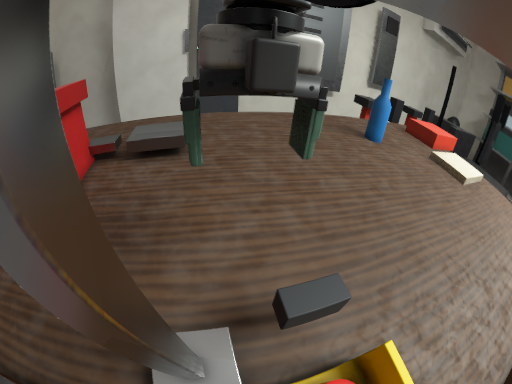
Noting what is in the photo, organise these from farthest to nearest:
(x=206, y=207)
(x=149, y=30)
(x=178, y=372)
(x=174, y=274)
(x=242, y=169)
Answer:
(x=149, y=30) > (x=242, y=169) > (x=206, y=207) > (x=174, y=274) > (x=178, y=372)

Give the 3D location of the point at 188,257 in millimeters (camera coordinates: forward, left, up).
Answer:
(334, 112, -109)

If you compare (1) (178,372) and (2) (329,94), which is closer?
(1) (178,372)

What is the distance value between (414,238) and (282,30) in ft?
1.621

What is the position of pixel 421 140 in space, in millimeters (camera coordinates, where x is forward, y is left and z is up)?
(1034, -1034, 322)

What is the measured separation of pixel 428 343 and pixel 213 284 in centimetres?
36.9

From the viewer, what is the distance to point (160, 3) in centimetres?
137.5

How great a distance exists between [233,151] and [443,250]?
65.1cm

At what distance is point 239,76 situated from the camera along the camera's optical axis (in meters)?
0.136

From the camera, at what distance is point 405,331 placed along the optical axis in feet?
0.748

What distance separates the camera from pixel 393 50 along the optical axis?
2.364 metres

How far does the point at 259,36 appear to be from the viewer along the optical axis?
0.120m

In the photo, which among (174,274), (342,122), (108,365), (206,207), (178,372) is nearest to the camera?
(178,372)

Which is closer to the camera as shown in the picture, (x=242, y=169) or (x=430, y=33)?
(x=242, y=169)

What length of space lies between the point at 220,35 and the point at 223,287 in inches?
12.10

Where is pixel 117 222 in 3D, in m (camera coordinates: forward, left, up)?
(0.375, 0.285, -0.063)

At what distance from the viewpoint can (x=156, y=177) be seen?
0.513 m

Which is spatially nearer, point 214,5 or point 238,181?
point 238,181

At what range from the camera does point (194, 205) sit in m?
0.440

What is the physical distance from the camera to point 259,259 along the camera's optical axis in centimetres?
34.4

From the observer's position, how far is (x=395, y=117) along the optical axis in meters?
1.387

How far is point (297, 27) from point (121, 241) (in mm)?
414

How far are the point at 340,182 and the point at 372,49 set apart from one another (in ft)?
10.854
